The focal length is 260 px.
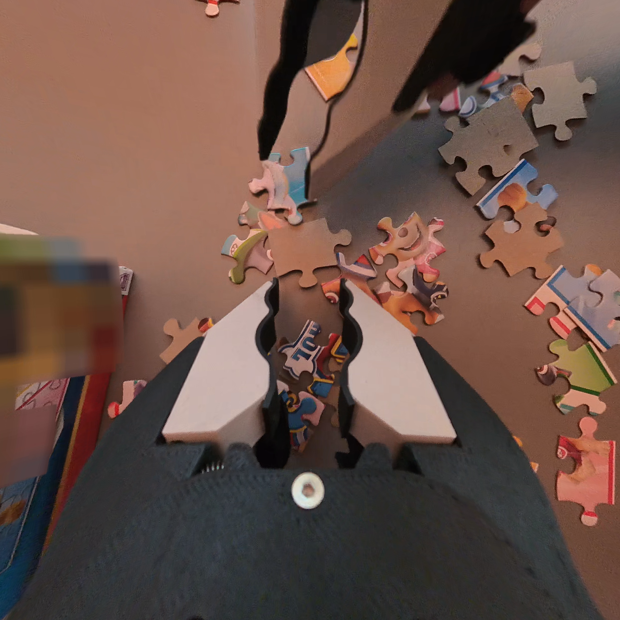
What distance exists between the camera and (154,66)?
0.178 metres

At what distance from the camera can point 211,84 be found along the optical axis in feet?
0.580

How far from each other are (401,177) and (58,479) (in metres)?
0.268

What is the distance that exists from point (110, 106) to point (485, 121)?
0.823ft

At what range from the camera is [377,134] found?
0.105 metres

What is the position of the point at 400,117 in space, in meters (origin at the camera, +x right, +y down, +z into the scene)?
(0.034, -0.072, 0.097)

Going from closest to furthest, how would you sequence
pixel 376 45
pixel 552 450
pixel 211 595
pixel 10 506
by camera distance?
pixel 211 595
pixel 376 45
pixel 10 506
pixel 552 450

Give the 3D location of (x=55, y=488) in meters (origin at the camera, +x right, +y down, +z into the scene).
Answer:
(-0.137, 0.096, 0.140)

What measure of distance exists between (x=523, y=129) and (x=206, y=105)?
0.211 metres

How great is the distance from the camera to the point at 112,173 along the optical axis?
17.5cm

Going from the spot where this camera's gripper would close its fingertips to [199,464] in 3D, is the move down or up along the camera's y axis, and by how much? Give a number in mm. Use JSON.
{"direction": "down", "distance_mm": 49}

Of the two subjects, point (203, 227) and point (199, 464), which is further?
point (203, 227)

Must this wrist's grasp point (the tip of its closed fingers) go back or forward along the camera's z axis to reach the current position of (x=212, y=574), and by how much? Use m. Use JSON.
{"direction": "back", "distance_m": 0.112}

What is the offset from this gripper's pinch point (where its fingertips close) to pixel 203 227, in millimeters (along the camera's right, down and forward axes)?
(-71, -39, 21)

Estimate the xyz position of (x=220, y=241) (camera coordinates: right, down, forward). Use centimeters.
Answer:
(-5.9, -4.5, 17.2)

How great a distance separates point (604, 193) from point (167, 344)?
0.299 meters

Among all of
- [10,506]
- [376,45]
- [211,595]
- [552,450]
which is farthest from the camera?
[552,450]

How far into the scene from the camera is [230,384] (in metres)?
0.075

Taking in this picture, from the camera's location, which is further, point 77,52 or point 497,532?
point 77,52

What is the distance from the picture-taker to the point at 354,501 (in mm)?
48

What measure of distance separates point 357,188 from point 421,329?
102mm

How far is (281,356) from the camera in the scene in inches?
6.57

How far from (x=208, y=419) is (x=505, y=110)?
0.242m

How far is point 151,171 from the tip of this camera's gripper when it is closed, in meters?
0.134

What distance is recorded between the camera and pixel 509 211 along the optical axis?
169mm

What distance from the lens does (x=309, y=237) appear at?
0.170 meters

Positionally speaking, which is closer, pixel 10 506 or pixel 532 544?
pixel 532 544
